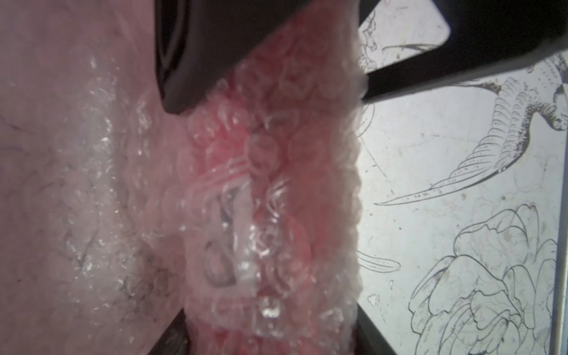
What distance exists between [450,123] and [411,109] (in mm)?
30

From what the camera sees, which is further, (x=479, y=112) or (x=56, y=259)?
(x=479, y=112)

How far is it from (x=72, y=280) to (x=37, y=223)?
0.083 ft

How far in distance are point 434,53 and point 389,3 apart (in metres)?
0.08

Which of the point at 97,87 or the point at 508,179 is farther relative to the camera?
the point at 508,179

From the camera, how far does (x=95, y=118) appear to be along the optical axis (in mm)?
90

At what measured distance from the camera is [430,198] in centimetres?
14.1

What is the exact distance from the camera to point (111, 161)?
0.09 metres

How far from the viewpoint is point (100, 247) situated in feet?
0.30

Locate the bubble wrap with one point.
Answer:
(276,298)

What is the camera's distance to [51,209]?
0.287ft

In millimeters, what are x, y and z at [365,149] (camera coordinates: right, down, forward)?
(44, -14, 127)

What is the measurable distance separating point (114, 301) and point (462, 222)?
0.19m

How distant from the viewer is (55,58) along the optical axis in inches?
3.38

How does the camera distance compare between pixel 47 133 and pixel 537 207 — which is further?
pixel 537 207

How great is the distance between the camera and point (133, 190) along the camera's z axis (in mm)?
95

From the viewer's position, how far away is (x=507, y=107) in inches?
6.10

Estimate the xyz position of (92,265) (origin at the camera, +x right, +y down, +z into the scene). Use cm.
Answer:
(-8.0, 3.4, 9.2)
